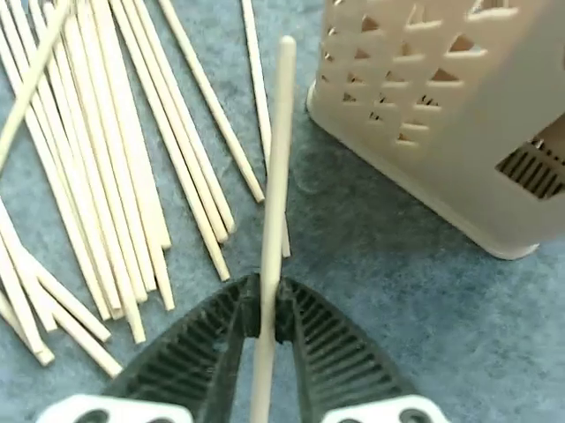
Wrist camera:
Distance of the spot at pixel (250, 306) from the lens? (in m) approximately 0.117 m
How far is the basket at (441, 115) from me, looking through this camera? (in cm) approximately 14.9 cm
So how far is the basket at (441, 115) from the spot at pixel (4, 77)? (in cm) approximately 22.9 cm
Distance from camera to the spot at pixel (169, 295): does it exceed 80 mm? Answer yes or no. yes
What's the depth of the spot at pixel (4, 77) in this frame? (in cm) approximately 21.9 cm
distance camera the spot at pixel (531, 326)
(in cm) approximately 19.1 cm
